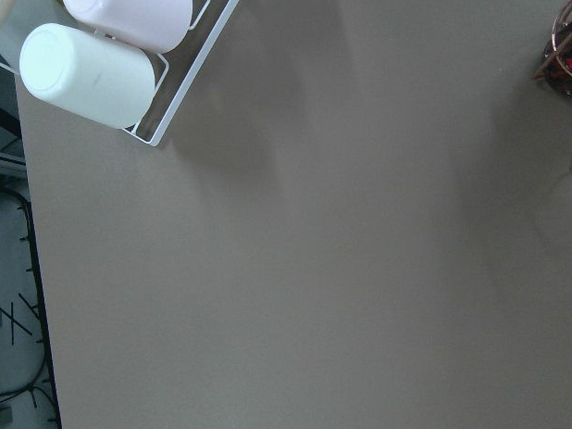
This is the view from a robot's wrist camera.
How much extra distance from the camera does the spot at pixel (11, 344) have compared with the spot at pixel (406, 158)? 96.8 cm.
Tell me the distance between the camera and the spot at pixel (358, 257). 41.8 cm.
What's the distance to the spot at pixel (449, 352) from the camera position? 39.2 cm.
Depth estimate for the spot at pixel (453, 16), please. 41.7 cm.
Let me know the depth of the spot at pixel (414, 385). 39.7 cm.
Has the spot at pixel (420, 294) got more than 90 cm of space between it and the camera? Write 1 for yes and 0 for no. 0
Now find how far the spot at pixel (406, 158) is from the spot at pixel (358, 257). 10.5 cm.
